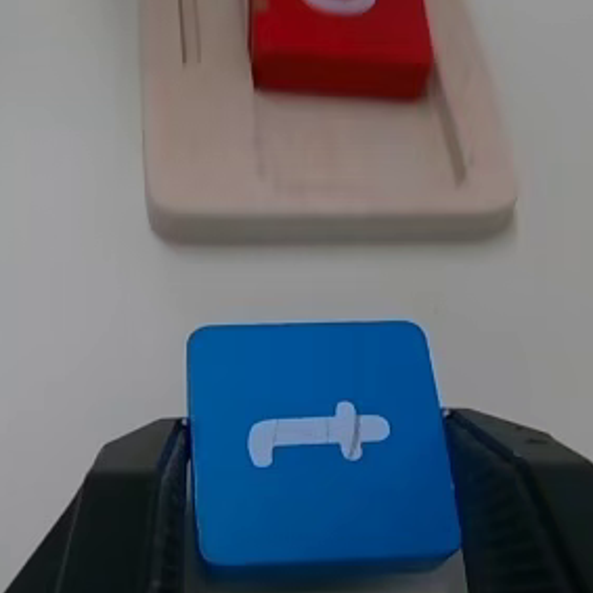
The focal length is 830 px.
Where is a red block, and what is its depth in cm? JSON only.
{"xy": [336, 9], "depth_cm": 14.6}
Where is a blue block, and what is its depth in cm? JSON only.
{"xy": [317, 438], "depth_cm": 9.6}
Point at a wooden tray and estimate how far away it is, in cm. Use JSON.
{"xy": [248, 166], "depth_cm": 13.9}
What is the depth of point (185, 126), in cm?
14.1
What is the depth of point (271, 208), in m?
0.135
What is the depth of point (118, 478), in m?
0.080
